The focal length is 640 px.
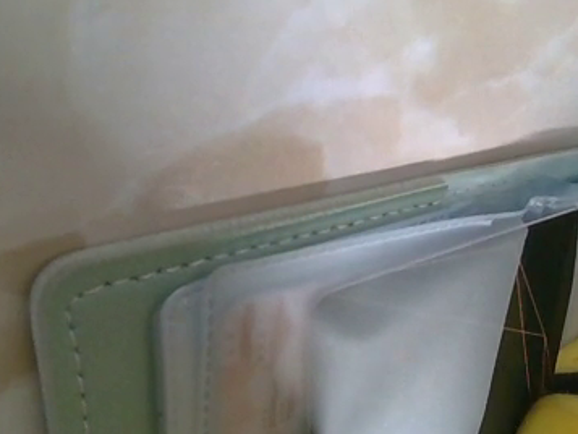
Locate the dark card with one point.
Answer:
(535, 340)

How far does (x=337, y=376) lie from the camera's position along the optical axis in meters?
0.089

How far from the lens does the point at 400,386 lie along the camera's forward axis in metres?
0.097

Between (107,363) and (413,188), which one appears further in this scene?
(413,188)

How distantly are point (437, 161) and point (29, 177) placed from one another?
0.186 ft

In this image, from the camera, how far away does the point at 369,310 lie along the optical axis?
0.289 ft

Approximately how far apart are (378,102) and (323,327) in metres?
0.030

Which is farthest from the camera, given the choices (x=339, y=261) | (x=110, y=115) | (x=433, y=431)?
(x=433, y=431)

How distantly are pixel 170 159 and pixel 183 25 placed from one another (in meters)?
0.013

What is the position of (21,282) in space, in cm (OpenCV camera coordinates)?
(-2.6, 0.6, 6.2)

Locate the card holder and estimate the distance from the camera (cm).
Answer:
[114, 340], 6.9 cm

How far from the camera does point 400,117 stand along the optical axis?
8.5cm

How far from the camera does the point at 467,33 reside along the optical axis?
8.6cm

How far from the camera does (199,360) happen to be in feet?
0.247

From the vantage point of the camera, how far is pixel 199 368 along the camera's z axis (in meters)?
0.076

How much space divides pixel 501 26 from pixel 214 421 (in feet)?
0.217

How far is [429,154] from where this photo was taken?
9.1 centimetres

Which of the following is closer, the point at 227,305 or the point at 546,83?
the point at 227,305

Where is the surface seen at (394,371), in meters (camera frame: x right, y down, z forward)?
(0.016, 0.023, 0.095)
